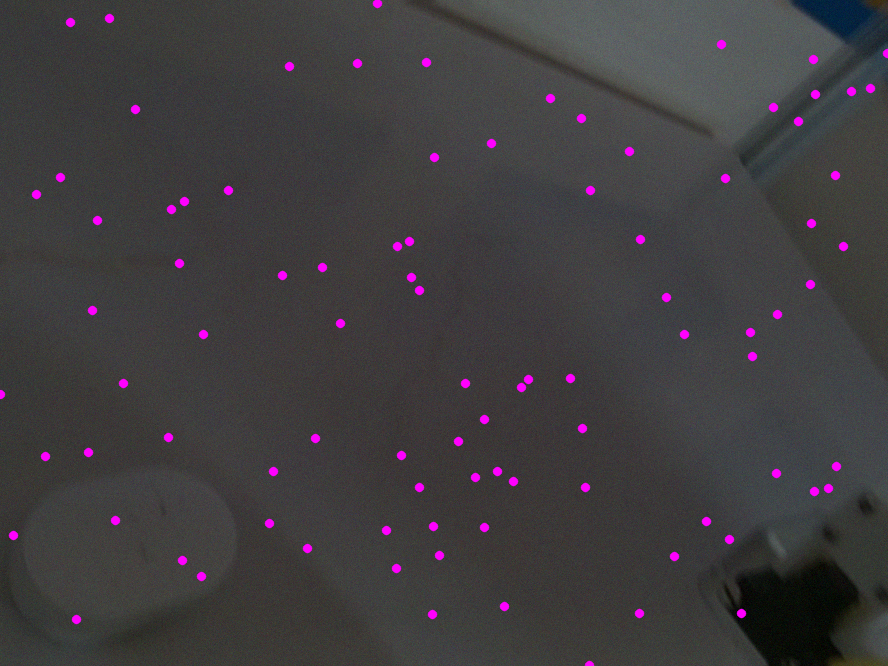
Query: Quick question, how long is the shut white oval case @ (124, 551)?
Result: 2.4 inches
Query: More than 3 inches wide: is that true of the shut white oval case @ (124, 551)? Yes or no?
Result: no
